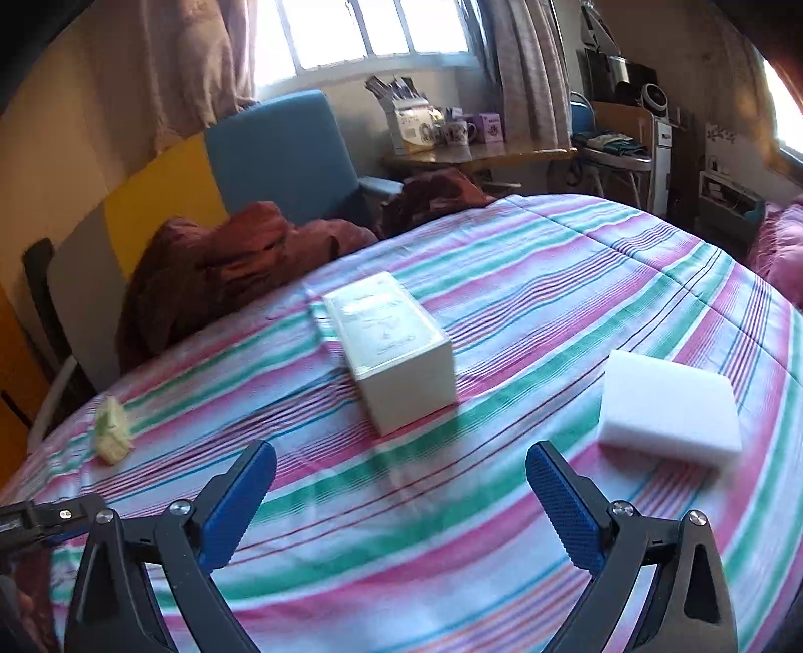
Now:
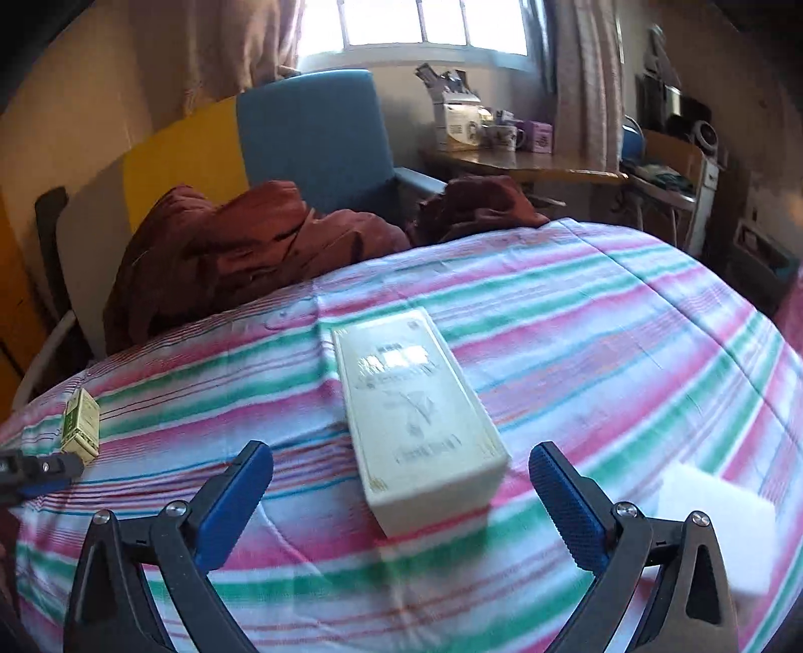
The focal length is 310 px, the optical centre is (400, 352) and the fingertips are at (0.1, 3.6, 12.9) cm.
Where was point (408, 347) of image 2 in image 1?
[378, 294]
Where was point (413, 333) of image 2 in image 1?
[381, 286]
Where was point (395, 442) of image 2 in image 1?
[374, 345]
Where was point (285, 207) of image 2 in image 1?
[270, 222]
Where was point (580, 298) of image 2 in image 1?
[522, 253]
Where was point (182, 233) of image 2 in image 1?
[186, 254]
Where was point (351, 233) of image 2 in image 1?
[327, 237]
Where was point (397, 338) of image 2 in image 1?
[370, 292]
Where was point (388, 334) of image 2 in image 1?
[363, 290]
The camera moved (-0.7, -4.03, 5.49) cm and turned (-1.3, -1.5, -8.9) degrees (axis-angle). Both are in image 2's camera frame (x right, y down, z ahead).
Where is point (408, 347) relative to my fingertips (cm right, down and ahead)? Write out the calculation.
Same point in image 1: (378, 294)
Lens distortion: small
With the camera's turn undone = (378, 294) rotated by (1.3, 1.5, 8.9) degrees = (396, 285)
Parallax in y = 285 - 347 = -62 px
Pixels from centre = 285 - 352 = -67 px
Depth = (focal length * move down - pixels from centre * move ahead) / parallax = (310 * (-4.03) - (-67) * 5.49) / (-62) = (-1249.3 - (-367.83)) / (-62) = -881.47 / (-62) = 14.2 cm
Right of the camera = (x - centre x) * depth / focal length = (408 - 400) * 14.2 / 310 = 0.4 cm
Down from the camera = (y - centre y) * depth / focal length = (347 - 352) * 14.2 / 310 = -0.2 cm
From the fingertips = (right, down, depth) - fingertips = (0.4, -0.2, 14.2) - (0.1, 3.6, 12.9) = (0.3, -3.8, 1.3) cm
If I closed now, would that point be between the fingertips? no
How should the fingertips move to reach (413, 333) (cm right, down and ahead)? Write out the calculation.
Same point in image 1: (381, 286)
Lens distortion: small
With the camera's turn undone = (381, 286) rotated by (1.3, 1.5, 8.9) degrees = (400, 277)
Parallax in y = 277 - 333 = -56 px
Pixels from centre = 277 - 352 = -75 px
Depth = (focal length * move down - pixels from centre * move ahead) / parallax = (310 * (-4.03) - (-75) * 5.49) / (-56) = (-1249.3 - (-411.75)) / (-56) = -837.55 / (-56) = 15.0 cm
Right of the camera = (x - centre x) * depth / focal length = (413 - 400) * 15.0 / 310 = 0.6 cm
Down from the camera = (y - centre y) * depth / focal length = (333 - 352) * 15.0 / 310 = -0.9 cm
From the fingertips = (right, down, depth) - fingertips = (0.6, -0.9, 15.0) - (0.1, 3.6, 12.9) = (0.5, -4.5, 2.1) cm
If I closed now, would that point be between the fingertips? no
